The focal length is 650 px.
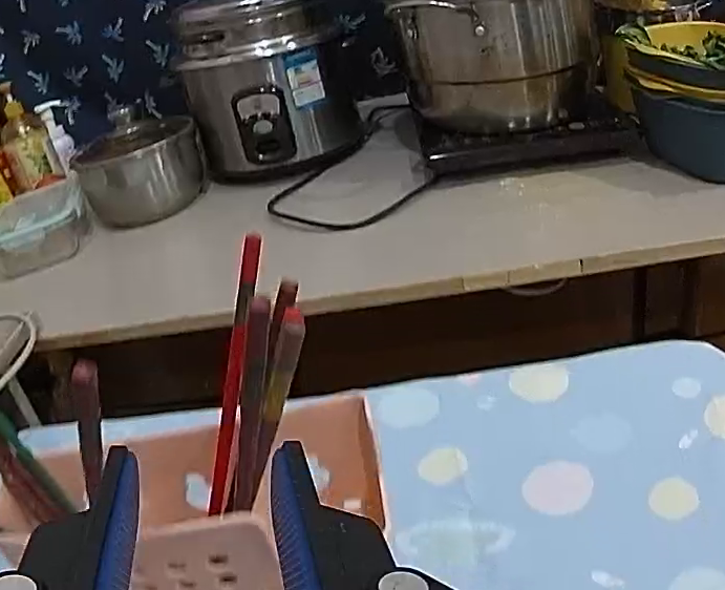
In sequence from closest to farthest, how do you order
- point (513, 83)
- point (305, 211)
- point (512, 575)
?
point (512, 575)
point (513, 83)
point (305, 211)

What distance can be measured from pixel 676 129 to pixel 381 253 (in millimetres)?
375

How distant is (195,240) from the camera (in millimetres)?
773

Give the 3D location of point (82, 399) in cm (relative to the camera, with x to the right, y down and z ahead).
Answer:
(-9.0, 3.4, 19.5)

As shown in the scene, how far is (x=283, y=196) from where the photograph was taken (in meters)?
0.841

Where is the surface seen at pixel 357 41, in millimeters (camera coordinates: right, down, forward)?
(6, -429, 1056)

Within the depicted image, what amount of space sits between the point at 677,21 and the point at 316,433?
825 mm

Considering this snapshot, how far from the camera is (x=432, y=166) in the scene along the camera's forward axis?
775 mm

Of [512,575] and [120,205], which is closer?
[512,575]

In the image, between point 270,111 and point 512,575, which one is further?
point 270,111

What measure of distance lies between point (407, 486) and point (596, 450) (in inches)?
5.32

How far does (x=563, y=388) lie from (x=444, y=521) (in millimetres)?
150

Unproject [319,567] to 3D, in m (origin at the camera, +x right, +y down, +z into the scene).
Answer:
(-0.005, 0.037, 0.085)

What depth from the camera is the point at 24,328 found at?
2.016 ft

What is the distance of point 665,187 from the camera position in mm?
682

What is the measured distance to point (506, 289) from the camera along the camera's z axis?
0.694 meters

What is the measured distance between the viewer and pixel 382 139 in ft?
3.216

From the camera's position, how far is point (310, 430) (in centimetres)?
30.5

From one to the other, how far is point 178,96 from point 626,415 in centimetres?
98.0

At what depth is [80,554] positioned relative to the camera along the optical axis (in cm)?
8.1

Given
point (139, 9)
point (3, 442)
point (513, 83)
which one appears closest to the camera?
point (3, 442)

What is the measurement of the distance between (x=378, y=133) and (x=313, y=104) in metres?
0.183

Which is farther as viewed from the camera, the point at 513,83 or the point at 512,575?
the point at 513,83
